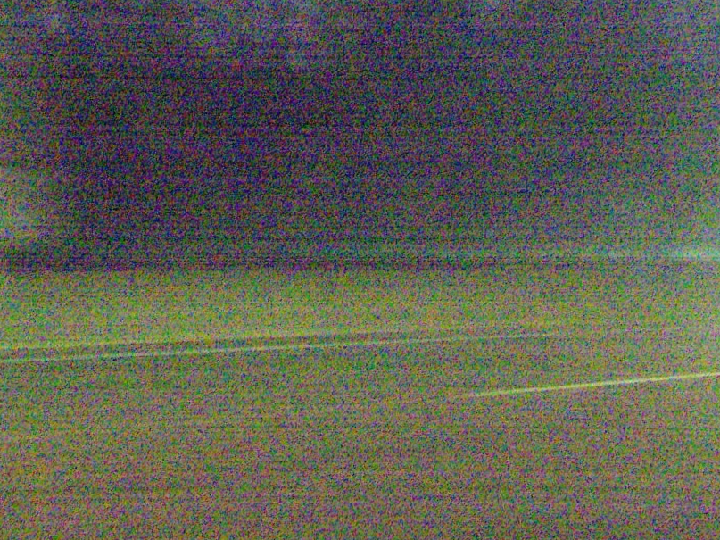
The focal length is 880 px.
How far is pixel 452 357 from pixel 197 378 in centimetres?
310

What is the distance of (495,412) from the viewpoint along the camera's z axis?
7.45m

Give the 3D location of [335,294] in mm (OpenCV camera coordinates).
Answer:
(-381, 369, 13611)

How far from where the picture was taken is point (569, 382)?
9125 mm

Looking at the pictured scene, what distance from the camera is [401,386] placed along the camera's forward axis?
28.2 ft

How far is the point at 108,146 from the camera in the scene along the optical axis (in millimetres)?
41507

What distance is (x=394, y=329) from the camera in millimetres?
13815

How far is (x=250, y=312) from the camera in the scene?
12.9 m

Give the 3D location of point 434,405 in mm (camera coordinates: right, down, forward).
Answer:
(661, 1139, 7746)

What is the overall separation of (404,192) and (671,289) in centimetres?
3232

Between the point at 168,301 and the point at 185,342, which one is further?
the point at 168,301

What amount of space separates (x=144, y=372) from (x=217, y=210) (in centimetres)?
3286

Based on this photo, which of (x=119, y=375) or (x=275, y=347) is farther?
(x=275, y=347)

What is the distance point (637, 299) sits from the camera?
16.7 meters

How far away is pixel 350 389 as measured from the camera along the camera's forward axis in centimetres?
844

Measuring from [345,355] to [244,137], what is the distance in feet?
120

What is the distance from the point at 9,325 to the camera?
36.9 ft

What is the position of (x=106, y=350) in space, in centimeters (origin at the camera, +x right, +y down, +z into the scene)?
(-308, 93, 1077)

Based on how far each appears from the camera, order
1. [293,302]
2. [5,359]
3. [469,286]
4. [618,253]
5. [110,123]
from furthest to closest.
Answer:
[110,123]
[618,253]
[469,286]
[293,302]
[5,359]

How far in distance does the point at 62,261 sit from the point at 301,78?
168 ft

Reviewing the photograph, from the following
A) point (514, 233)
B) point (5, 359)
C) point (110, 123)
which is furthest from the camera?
point (514, 233)

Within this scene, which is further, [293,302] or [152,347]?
[293,302]

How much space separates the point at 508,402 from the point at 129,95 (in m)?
38.1
